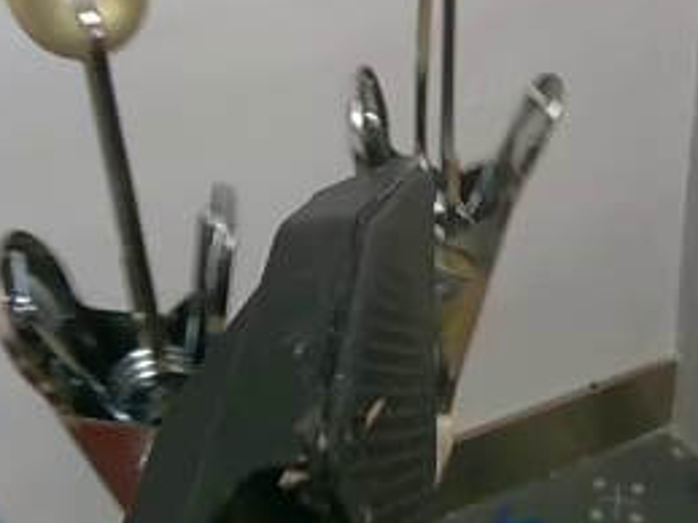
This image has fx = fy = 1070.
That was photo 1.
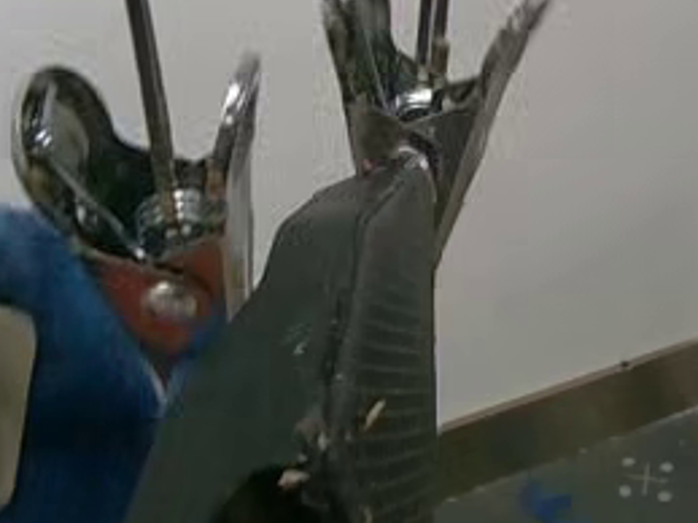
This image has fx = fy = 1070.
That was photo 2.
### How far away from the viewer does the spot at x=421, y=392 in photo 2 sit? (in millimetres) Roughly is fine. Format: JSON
{"result_mm": 90}

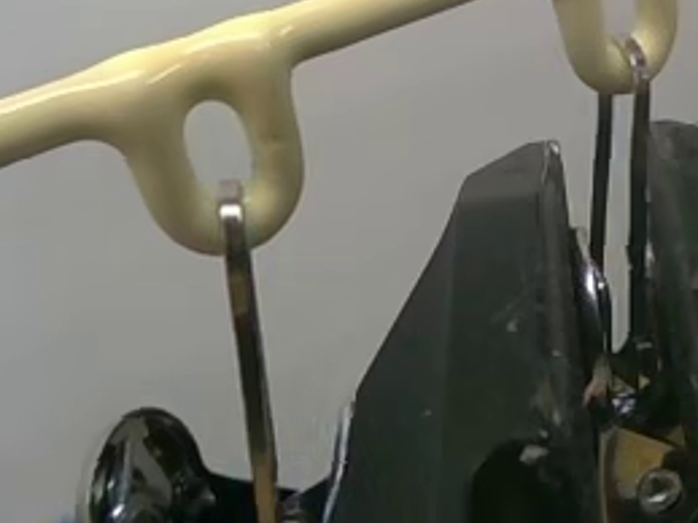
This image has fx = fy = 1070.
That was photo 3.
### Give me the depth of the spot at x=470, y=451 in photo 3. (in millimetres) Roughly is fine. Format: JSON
{"result_mm": 67}

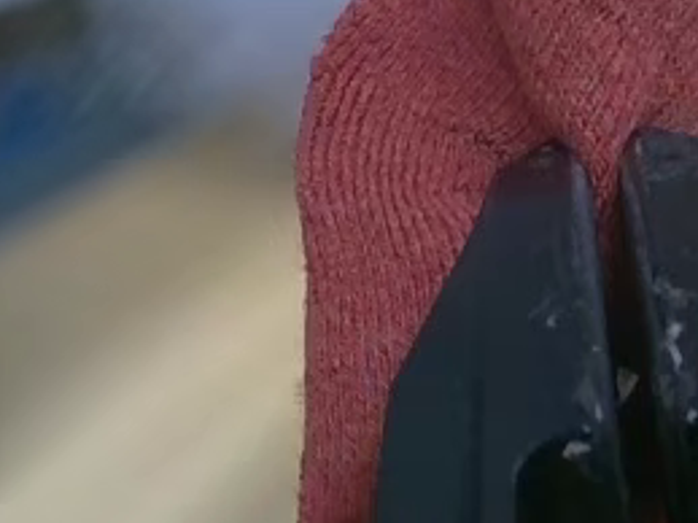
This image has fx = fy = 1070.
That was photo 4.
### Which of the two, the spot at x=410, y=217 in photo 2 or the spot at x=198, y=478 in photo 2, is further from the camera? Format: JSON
{"result": "spot at x=410, y=217 in photo 2"}

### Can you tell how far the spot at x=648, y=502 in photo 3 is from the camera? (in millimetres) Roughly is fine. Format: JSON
{"result_mm": 81}

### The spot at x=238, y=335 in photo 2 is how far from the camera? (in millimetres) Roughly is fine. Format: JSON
{"result_mm": 79}

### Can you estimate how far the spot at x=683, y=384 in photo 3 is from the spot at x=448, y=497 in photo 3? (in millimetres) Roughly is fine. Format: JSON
{"result_mm": 17}

